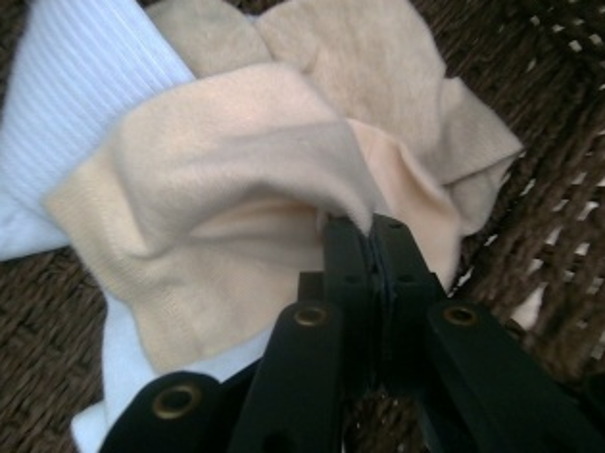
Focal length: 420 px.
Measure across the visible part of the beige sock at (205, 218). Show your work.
True size ≈ 10.9 cm
Edges: (83, 257), (403, 155)
Size in pixels = √((403 - 83)² + (257 - 155)²) = 336 px
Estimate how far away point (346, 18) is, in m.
0.15
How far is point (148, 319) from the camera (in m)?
0.13
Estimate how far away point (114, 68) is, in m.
0.12
